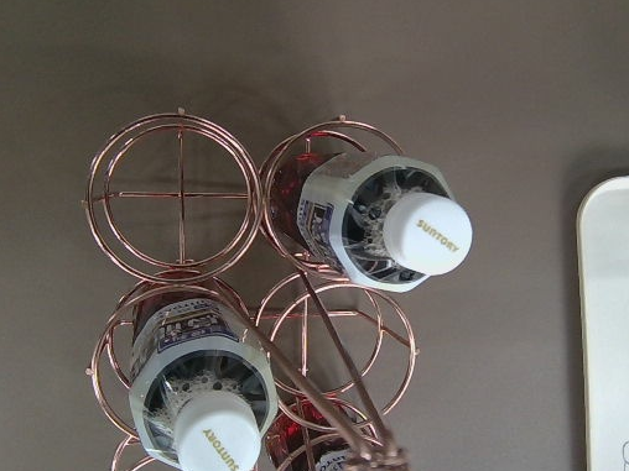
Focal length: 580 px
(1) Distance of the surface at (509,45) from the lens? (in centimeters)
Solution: 43.1 centimeters, roughly.
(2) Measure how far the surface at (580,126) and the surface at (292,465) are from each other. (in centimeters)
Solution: My estimate is 32.6 centimeters.
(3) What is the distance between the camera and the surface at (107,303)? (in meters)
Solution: Depth: 0.419 meters.
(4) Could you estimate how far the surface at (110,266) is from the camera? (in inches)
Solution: About 16.4 inches from the camera.
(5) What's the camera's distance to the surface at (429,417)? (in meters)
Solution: The surface at (429,417) sits about 0.446 meters away.
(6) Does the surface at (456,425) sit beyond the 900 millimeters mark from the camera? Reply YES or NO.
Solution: NO
